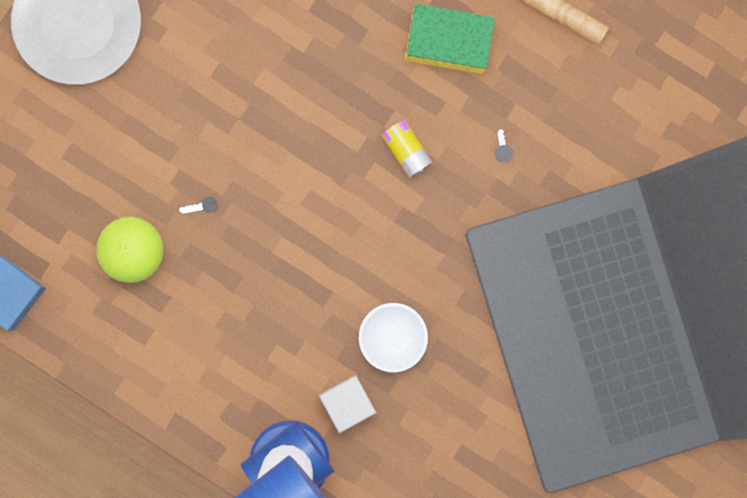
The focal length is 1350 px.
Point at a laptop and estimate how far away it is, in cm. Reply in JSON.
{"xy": [625, 317], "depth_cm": 161.0}
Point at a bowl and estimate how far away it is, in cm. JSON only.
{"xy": [393, 337], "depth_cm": 160.8}
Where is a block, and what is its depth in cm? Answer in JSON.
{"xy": [347, 404], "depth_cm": 155.6}
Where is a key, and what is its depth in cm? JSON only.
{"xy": [203, 205], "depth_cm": 161.1}
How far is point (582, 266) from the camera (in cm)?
161.2
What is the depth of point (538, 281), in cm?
161.0
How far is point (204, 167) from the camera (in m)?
1.618
